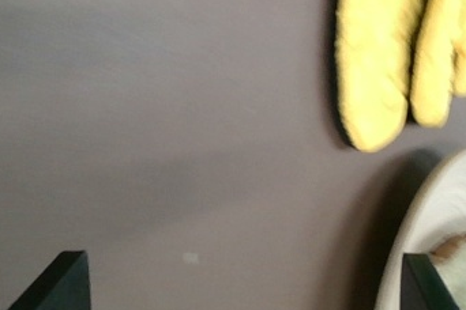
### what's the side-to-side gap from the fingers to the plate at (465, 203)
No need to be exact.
Something like 196 millimetres right.

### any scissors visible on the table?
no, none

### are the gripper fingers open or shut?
open

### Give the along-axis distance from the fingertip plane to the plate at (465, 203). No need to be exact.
353 millimetres or so.

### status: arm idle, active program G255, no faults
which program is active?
G255

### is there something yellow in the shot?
Yes, there's a fuzzy yellow item with dark edges at the top right.

